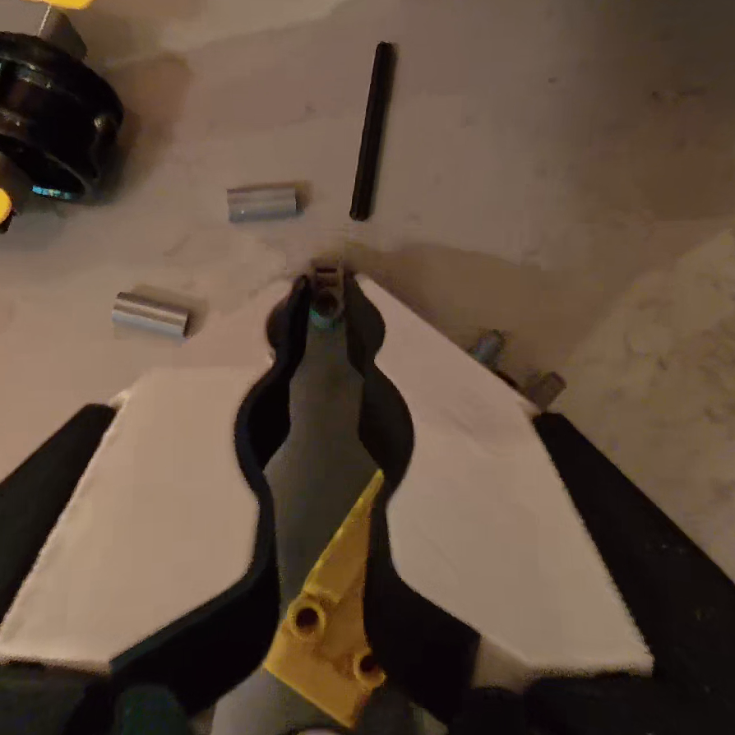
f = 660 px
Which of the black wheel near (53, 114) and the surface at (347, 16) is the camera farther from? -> The surface at (347, 16)
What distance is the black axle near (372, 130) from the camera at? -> 159 mm
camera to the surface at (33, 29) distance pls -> 124 mm
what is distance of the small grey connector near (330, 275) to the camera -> 154 mm
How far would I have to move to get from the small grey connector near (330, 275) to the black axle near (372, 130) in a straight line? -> 37 mm
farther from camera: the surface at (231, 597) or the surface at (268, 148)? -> The surface at (268, 148)
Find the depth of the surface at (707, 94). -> 184 mm
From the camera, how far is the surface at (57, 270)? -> 144 mm
